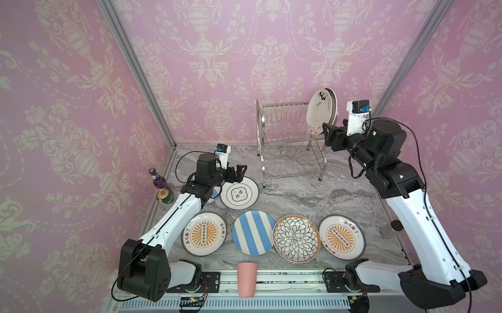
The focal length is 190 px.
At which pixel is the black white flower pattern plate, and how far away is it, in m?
(296, 238), 0.860 m
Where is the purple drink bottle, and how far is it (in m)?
(159, 182), 0.895 m
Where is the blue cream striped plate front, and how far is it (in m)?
(253, 232), 0.882 m
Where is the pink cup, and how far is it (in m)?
(247, 273), 0.723 m
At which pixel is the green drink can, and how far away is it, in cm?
(166, 196), 88.1 cm
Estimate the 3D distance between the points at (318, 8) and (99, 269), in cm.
125.2
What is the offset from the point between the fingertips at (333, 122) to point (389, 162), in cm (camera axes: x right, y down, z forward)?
6.6, 12.9, -16.6
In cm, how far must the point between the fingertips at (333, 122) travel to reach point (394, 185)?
28.4
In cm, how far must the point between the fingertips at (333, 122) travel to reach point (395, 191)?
29.1
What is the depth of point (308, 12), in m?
0.74
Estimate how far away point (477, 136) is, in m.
0.61
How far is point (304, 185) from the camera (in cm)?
104.0
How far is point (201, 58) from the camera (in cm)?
87.1
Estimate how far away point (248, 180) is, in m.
1.03
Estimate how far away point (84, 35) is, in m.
0.64
